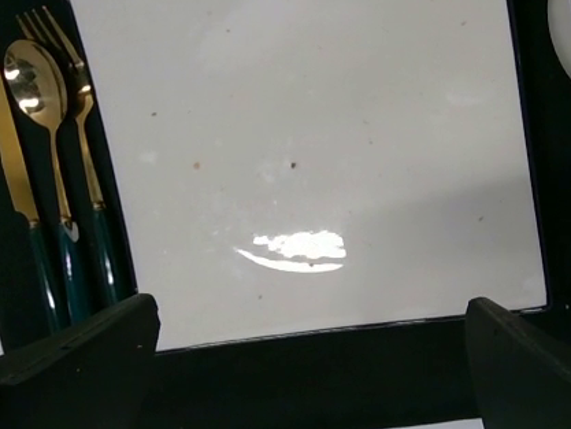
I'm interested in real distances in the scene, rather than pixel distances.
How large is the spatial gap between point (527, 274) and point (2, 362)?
0.705 feet

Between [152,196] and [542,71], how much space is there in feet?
0.676

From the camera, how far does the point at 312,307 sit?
279 millimetres

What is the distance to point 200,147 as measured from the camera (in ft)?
0.948

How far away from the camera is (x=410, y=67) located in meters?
0.253

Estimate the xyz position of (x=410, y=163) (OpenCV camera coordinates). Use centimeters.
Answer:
(6.0, -2.4, 25.8)

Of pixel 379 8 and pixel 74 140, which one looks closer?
pixel 379 8

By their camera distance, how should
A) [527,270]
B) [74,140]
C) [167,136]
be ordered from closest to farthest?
1. [527,270]
2. [167,136]
3. [74,140]

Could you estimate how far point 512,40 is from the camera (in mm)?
236

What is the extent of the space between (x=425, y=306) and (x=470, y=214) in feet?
0.164

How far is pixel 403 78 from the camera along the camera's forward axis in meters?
0.255

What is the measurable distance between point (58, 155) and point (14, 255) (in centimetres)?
6.9

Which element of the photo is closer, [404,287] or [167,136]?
[404,287]

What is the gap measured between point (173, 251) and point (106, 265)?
4.5cm

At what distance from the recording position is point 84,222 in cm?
32.0

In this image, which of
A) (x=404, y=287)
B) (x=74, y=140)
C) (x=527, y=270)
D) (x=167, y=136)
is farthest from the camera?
(x=74, y=140)

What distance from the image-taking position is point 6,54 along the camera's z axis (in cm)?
31.0

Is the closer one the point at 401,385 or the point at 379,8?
the point at 379,8

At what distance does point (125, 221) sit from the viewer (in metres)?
0.300

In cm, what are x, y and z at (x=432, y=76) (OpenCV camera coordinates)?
(6.9, -6.5, 25.1)

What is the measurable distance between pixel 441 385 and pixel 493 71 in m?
0.158

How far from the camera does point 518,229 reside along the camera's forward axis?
0.790ft

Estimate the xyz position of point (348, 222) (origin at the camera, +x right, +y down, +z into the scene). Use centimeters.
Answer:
(3.2, 0.4, 27.0)
